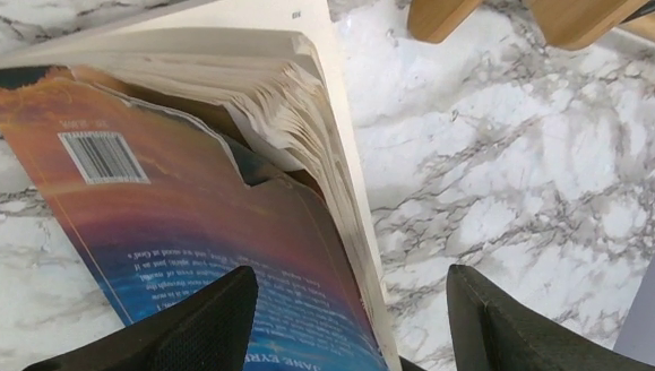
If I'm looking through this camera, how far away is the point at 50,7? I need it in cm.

21 cm

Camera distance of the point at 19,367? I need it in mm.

248 mm

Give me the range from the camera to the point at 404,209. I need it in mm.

349 mm

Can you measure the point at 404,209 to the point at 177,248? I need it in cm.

18 cm

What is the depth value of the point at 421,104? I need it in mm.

324 mm

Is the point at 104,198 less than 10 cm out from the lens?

No

